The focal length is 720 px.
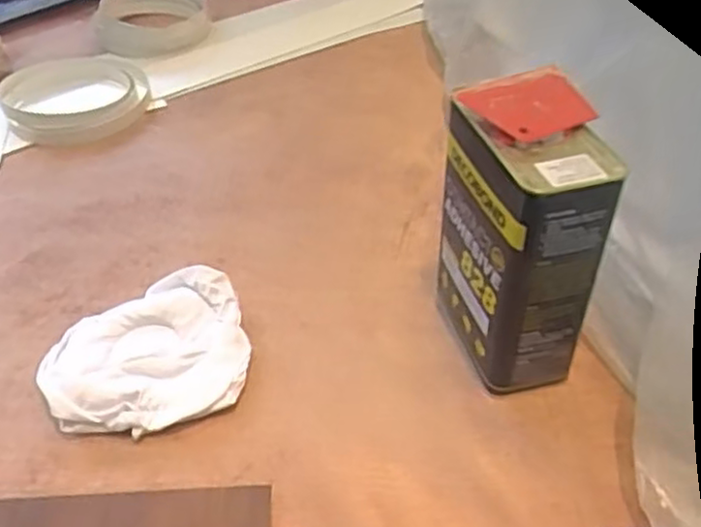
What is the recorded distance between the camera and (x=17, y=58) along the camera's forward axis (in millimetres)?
1200

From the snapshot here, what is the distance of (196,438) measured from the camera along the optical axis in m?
0.658

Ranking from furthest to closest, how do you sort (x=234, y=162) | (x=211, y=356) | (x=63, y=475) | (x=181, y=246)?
(x=234, y=162), (x=181, y=246), (x=211, y=356), (x=63, y=475)

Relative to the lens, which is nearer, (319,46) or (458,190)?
(458,190)

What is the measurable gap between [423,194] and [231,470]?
16.90 inches

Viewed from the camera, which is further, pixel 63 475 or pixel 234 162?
pixel 234 162

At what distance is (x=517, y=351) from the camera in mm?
636

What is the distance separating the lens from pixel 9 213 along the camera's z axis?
90.9 cm

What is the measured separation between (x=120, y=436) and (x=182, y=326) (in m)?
0.127

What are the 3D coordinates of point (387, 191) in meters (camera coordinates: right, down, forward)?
(0.048, -0.092, 0.918)

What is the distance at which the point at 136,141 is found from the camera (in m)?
1.006

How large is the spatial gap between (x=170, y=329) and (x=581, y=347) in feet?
1.345

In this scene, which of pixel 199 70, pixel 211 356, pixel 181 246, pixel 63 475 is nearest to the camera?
pixel 63 475

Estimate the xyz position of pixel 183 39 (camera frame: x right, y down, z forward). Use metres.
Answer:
(-0.279, -0.375, 1.200)

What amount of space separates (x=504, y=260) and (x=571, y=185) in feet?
0.293

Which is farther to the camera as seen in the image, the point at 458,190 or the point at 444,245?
the point at 444,245

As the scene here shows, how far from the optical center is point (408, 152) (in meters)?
0.973

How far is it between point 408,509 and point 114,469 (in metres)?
0.262

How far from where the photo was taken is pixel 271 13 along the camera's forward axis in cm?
127.2

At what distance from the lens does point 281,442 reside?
65.3cm

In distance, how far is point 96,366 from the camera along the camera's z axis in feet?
2.224

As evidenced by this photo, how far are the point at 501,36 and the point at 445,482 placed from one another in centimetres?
66.4

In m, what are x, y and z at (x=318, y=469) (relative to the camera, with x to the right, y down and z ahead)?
(-0.029, 0.182, 0.634)
